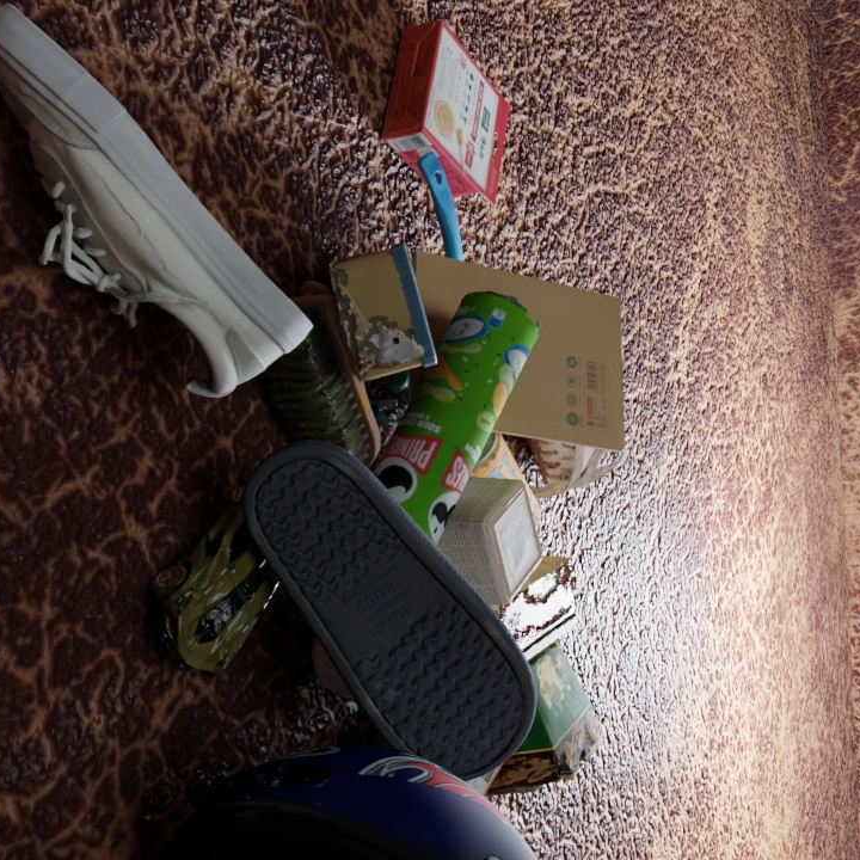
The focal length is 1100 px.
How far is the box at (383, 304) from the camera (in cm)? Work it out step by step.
Edges: (367, 254), (398, 373)
Real size across the line of sight ≈ 9.0 cm
Apparent size = √((398 − 367)² + (373 − 254)²) = 123 px
Depth = focal length × real size / apparent size = 1100 × 9.0 / 123 = 80.5 cm
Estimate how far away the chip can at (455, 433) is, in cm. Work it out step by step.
Edges: (513, 298), (406, 512)
Real size across the line of sight ≈ 18.3 cm
Apparent size = √((513 − 406)² + (512 − 298)²) = 239 px
Depth = focal length × real size / apparent size = 1100 × 18.3 / 239 = 84.2 cm
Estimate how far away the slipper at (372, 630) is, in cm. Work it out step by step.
Edges: (275, 452), (502, 763)
Real size across the line of sight ≈ 25.9 cm
Apparent size = √((502 − 275)² + (763 − 452)²) = 385 px
Depth = focal length × real size / apparent size = 1100 × 25.9 / 385 = 74.0 cm
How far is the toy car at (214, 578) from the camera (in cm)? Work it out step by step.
Edges: (166, 647), (263, 557)
Real size across the line of sight ≈ 8.7 cm
Apparent size = √((263 − 166)² + (647 − 557)²) = 132 px
Depth = focal length × real size / apparent size = 1100 × 8.7 / 132 = 72.5 cm
